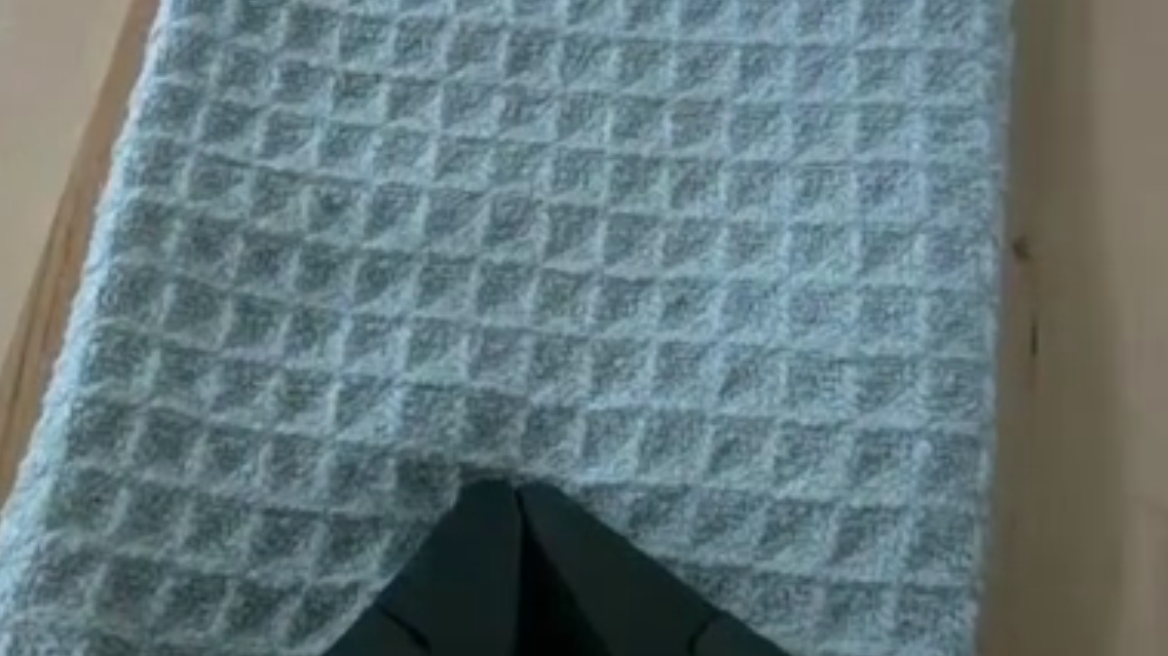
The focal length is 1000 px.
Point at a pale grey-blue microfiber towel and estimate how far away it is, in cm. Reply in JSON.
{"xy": [550, 223], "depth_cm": 11.3}
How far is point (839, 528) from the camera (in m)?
0.10
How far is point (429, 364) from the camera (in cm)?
10.8
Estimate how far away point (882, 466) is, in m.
0.10
